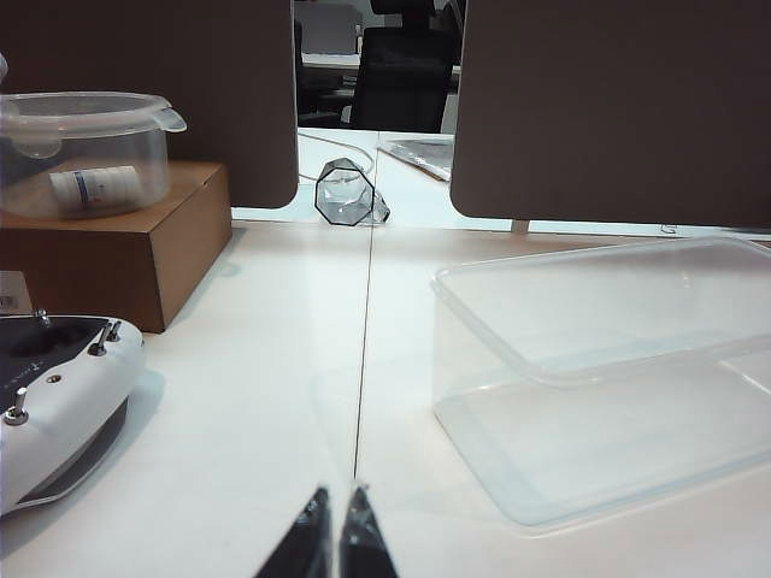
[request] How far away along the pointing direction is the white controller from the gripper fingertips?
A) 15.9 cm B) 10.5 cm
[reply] A) 15.9 cm
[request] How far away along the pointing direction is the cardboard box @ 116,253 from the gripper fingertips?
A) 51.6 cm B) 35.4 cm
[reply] B) 35.4 cm
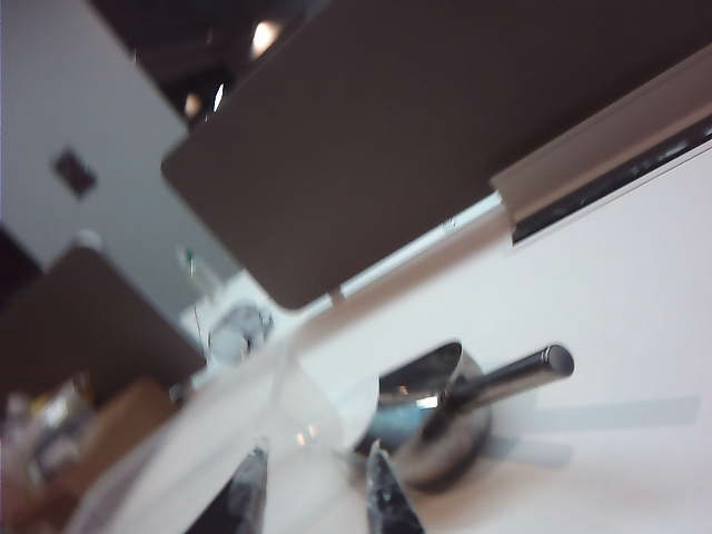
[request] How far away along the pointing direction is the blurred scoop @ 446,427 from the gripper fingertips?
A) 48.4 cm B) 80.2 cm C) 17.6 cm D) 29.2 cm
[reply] C) 17.6 cm
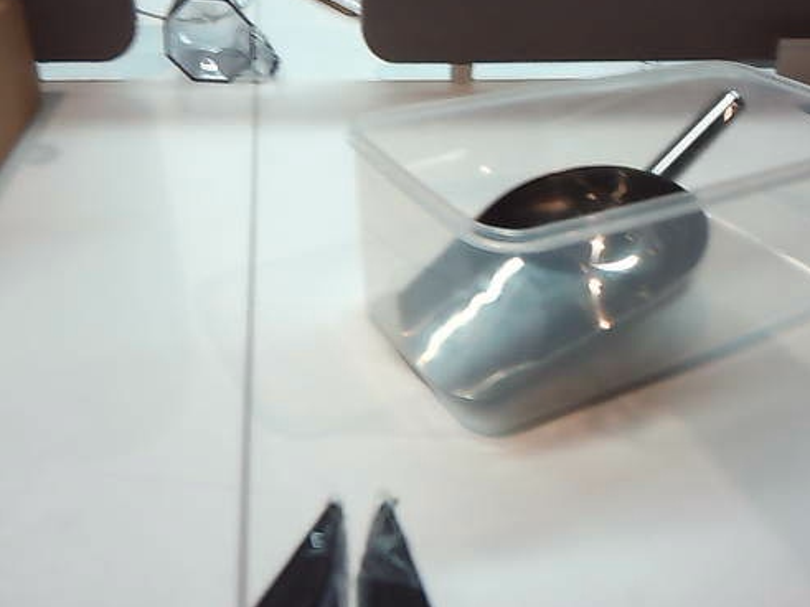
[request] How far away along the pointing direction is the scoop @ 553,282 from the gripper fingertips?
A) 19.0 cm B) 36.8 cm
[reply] A) 19.0 cm
